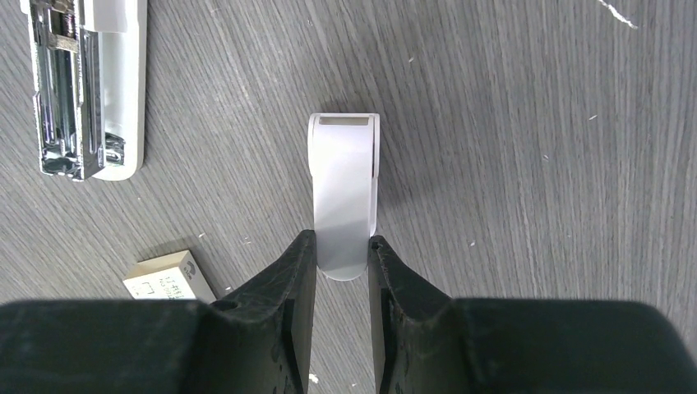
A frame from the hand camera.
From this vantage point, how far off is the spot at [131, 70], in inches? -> It's roughly 5.3 inches from the lens.
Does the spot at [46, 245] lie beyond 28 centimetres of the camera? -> no
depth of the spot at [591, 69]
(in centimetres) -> Depth: 14.6 centimetres.
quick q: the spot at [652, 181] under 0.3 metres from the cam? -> yes
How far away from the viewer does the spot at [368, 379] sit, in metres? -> 0.226 metres, roughly.
